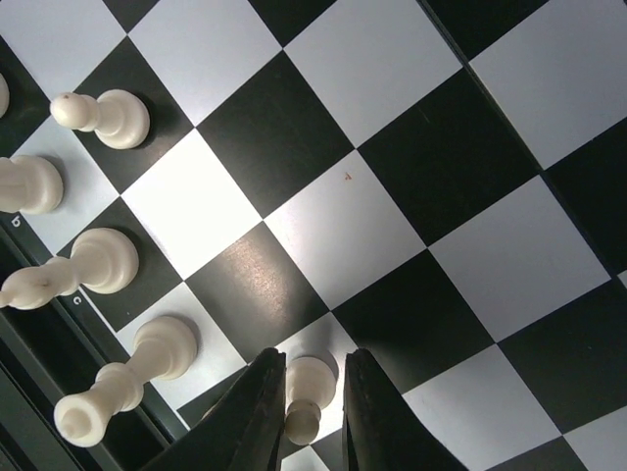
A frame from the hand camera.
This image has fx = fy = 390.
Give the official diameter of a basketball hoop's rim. 18 inches (about 46 cm)
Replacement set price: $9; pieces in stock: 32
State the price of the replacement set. $9
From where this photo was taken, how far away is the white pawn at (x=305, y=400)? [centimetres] approx. 9.2 cm
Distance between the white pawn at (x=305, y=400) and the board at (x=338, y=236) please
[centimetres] approx. 4.2 cm
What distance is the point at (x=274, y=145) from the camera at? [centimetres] approx. 10.2 cm
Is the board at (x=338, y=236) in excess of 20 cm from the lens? no
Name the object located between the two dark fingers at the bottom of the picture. It is a pale chess piece that looks like a pawn.
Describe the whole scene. A checkered board of dark and light squares fills most of the view, with several off-white chess pieces standing along its left side. Two black gripper fingers reach in from the bottom around one of the pieces. Most of the board to the right is empty.
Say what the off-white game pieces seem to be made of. They seem to be made of smooth plastic.
